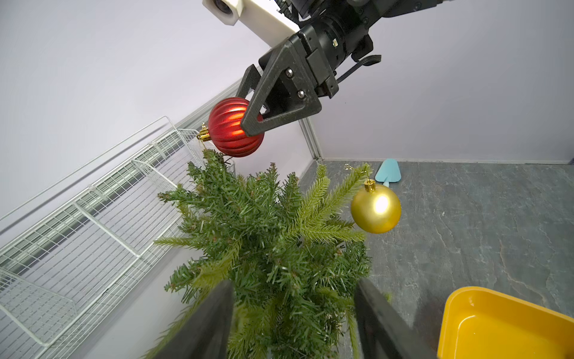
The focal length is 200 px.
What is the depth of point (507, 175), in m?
0.490
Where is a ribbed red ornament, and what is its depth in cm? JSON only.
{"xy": [230, 138], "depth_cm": 18.8}
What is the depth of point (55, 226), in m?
0.342
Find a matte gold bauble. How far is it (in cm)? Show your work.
Pixel: (375, 205)
Opposite edges: (356, 194), (396, 223)
Size in pixels = sqrt((396 - 356)**2 + (223 - 194)**2) = 49 px
Physical size ~ 5.6 cm
Distance from the camera = focal length * physical size / size in pixels = 200 * 5.6 / 49 = 22.9 cm
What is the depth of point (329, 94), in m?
0.201
